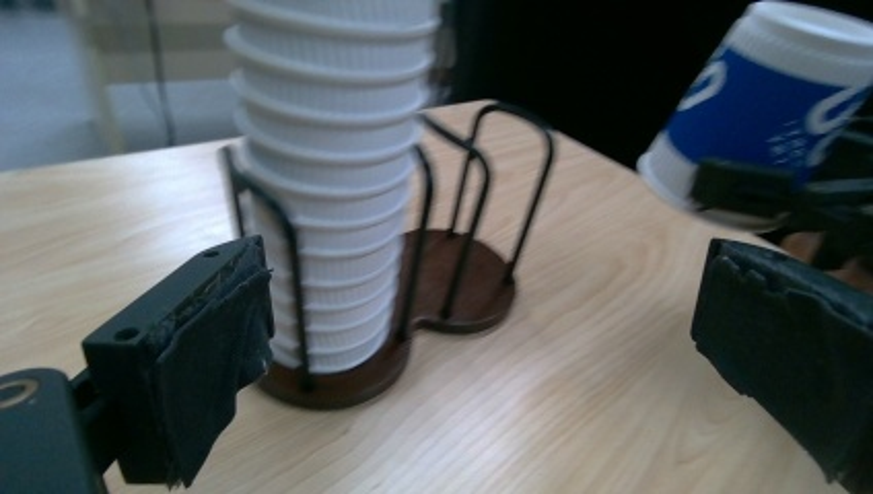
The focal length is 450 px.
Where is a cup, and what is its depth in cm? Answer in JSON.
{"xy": [777, 93], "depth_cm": 19.5}
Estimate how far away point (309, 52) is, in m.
0.150
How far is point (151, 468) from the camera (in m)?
0.062
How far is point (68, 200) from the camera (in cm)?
34.6
